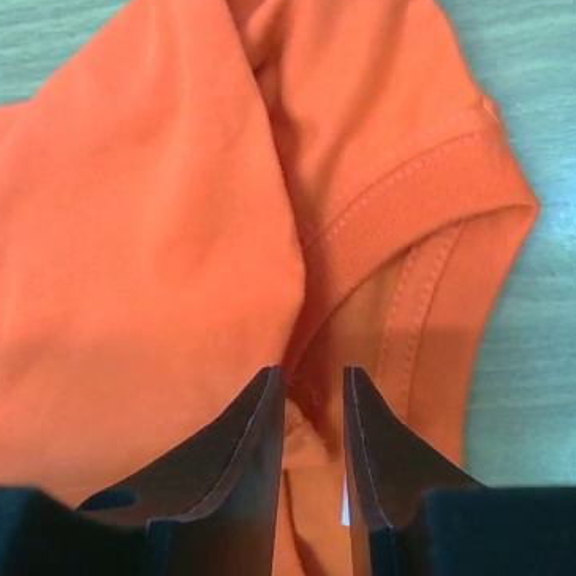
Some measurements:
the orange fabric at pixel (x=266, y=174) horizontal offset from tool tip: 0.013 m to the left.
